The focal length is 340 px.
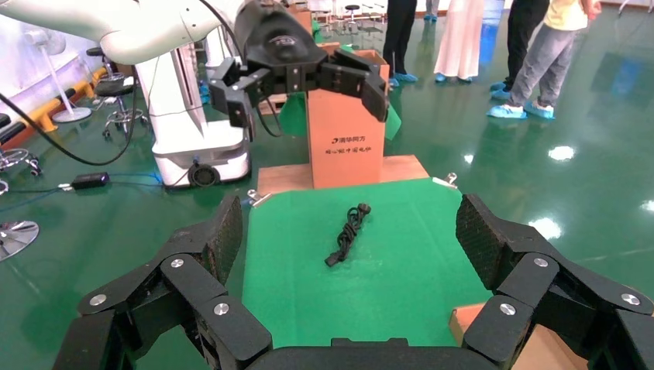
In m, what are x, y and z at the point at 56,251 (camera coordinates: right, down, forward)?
(-1.414, 0.351, 1.761)

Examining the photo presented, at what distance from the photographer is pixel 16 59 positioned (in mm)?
2876

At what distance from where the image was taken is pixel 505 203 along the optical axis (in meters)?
1.921

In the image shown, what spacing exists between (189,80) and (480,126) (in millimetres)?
2207

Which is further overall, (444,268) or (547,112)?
(547,112)

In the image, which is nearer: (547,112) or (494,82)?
(547,112)

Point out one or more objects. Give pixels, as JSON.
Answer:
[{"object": "power cord", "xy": [346, 233]}]

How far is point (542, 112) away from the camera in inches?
110.18

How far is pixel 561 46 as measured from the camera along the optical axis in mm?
2424

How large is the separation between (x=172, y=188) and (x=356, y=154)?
1.254 metres

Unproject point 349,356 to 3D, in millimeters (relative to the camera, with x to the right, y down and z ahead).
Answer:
(4, 34, 67)

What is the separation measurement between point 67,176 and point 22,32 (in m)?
1.608

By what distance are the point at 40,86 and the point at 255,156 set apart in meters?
2.340

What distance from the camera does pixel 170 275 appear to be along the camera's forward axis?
0.094 m

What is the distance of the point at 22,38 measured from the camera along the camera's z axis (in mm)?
2939

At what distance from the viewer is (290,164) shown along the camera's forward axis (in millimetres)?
2351

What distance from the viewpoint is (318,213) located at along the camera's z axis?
90.3cm

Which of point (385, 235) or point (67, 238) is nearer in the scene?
point (385, 235)
